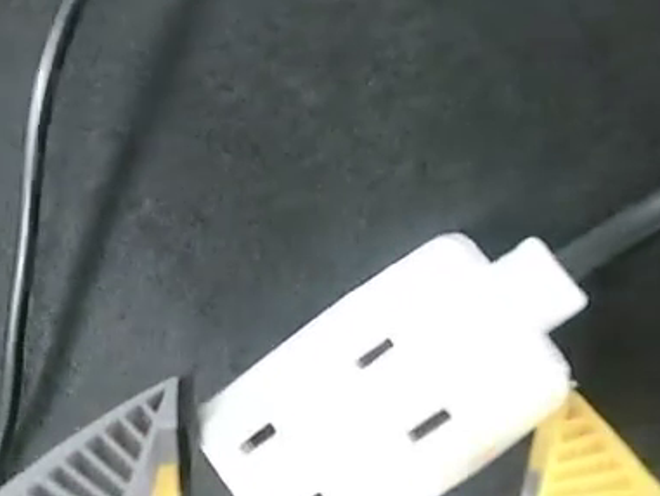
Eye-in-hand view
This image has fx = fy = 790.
- How far away from the viewer does pixel (89, 45) sit? (Unit: cm) No need to be exact.
- It's about 13 centimetres away.
- Could you tell me how far apart the socket at (402, 372) and pixel (89, 45) really are? (Unit: cm) No need to be exact.
- 7 centimetres or so.
- Which lies at a shorter distance from the camera: the socket at (402, 372) or pixel (0, 141)?
- Should be the socket at (402, 372).
- Range to pixel (245, 347)? (Unit: cm) No need to be exact.
- The camera is 13 centimetres from pixel (245, 347).
- Estimate the real-world distance between pixel (513, 91) and pixel (0, 141). (Unit: cm) No need to be exact.
- Best guess: 9 centimetres.
- What's the camera depth reading for pixel (513, 91)? (Unit: cm) No need to be exact.
- Estimated at 11 centimetres.
